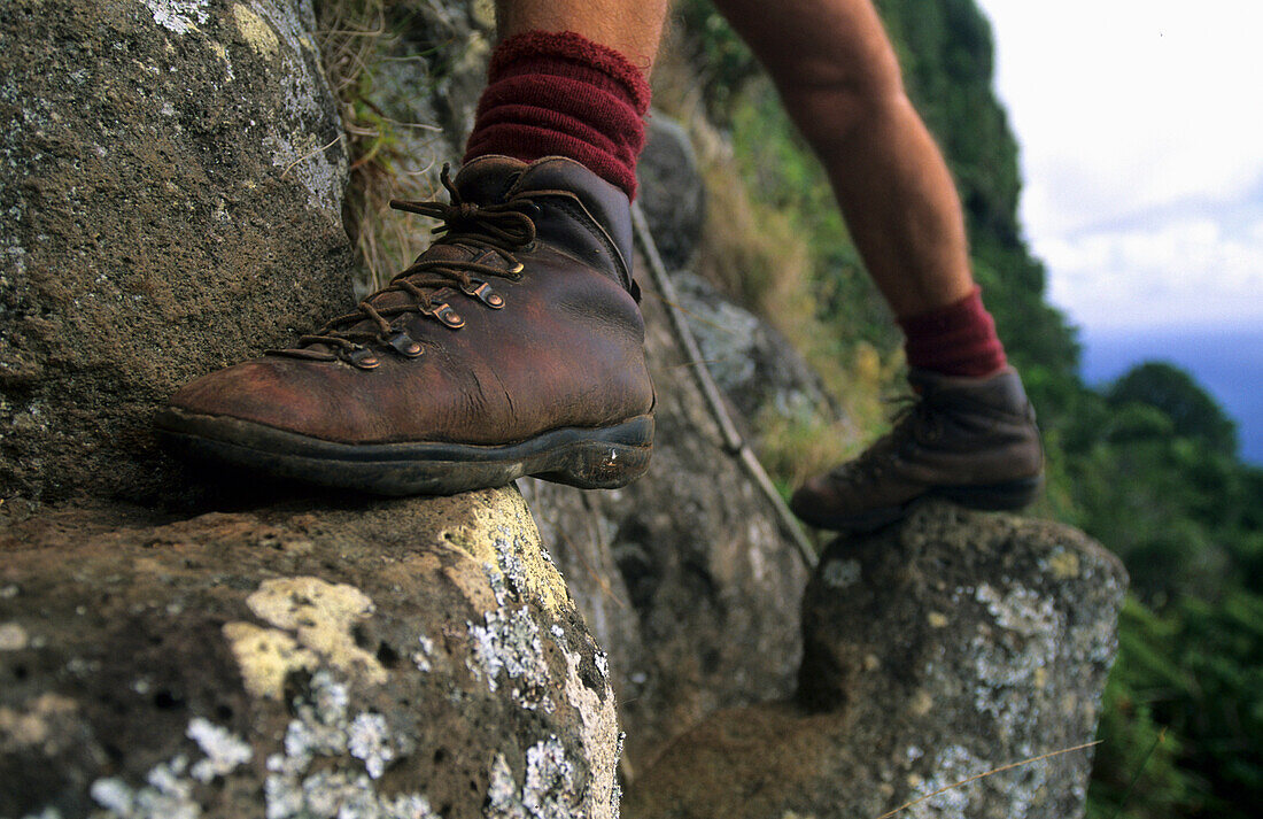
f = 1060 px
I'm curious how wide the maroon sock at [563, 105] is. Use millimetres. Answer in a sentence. A gripper closing on the maroon sock at [563, 105] needs an opening of about 107 mm.
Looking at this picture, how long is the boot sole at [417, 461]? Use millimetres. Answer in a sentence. The longest visible dimension of the boot sole at [417, 461] is 274 mm.
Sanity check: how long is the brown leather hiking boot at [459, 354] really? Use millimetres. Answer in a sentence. The longest visible dimension of the brown leather hiking boot at [459, 354] is 289 mm.
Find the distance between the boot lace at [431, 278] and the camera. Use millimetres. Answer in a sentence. The camera is separated from the boot lace at [431, 278] by 653 mm.
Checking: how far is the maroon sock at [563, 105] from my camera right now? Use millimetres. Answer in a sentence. The camera sees the maroon sock at [563, 105] at a depth of 700 mm.
